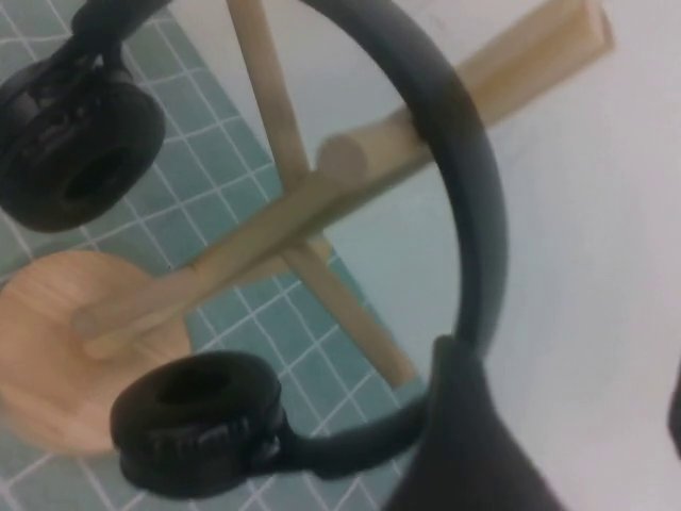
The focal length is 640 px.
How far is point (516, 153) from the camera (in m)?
0.471
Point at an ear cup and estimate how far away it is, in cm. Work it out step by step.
Position in the image: (193, 426)
Endpoints: (119, 448), (280, 405)
Span in pixels = sqrt((280 - 119)^2 + (448 - 405)^2) = 167 px
Physical span: about 6.1 cm
Distance from the camera = focal length * physical span / span in pixels = 640 * 6.1 / 167 = 23.4 cm
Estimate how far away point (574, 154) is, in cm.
45.1
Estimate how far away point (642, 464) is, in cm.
52.7
